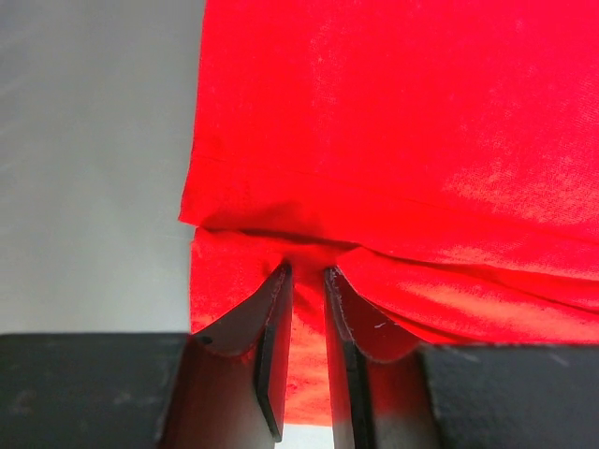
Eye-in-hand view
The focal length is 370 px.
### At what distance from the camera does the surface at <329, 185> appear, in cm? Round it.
13 centimeters.

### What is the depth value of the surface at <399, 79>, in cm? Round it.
Approximately 11 centimeters.

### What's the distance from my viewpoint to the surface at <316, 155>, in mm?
Roughly 125 millimeters from the viewpoint.

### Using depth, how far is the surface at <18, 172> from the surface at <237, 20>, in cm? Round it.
11 centimeters

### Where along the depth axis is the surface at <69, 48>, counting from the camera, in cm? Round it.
12 centimeters.

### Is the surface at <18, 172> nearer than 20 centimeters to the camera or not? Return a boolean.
True

